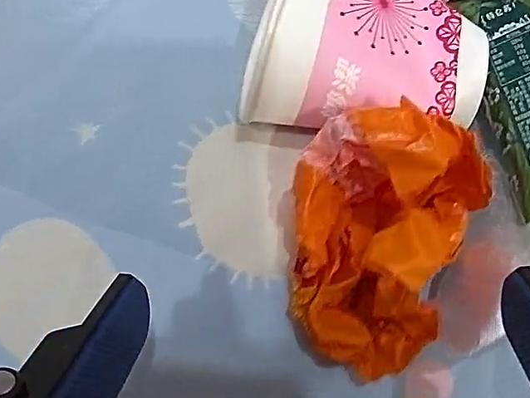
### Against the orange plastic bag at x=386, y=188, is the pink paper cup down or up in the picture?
up

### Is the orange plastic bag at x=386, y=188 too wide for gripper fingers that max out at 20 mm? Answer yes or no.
yes

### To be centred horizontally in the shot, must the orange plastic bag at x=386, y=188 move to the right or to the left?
left

